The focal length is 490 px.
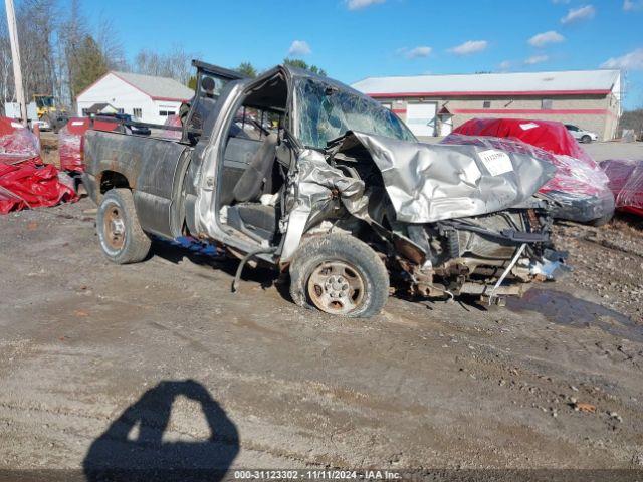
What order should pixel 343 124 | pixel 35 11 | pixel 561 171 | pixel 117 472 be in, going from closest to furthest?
pixel 117 472
pixel 343 124
pixel 561 171
pixel 35 11

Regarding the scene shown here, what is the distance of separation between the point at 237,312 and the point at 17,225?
5315 mm

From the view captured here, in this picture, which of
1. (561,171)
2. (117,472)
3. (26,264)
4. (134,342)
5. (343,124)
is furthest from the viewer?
(561,171)

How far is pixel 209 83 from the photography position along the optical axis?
544 cm

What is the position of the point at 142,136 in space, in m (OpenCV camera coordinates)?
(-2.10, -1.23, 5.73)

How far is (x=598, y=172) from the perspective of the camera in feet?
29.0

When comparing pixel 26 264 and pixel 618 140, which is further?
pixel 618 140

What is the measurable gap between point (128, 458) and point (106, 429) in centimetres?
32

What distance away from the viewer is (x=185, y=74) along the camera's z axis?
234 ft

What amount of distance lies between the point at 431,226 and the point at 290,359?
1.59 m

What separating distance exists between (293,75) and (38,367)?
3.17 metres

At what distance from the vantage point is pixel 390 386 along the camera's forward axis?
132 inches

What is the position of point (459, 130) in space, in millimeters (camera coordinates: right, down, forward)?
(3343, -2687, 11852)

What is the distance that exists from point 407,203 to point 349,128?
4.11 ft

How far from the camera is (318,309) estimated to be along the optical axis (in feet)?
14.6

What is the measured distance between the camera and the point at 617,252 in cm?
751

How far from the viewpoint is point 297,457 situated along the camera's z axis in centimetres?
262

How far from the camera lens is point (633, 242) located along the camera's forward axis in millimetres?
8086

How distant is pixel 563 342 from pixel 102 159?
536cm

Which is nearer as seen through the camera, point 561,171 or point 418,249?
point 418,249

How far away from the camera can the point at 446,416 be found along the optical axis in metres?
3.05

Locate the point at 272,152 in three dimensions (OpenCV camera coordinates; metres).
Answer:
(-0.51, -0.93, 5.13)

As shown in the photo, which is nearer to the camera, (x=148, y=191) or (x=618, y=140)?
(x=148, y=191)
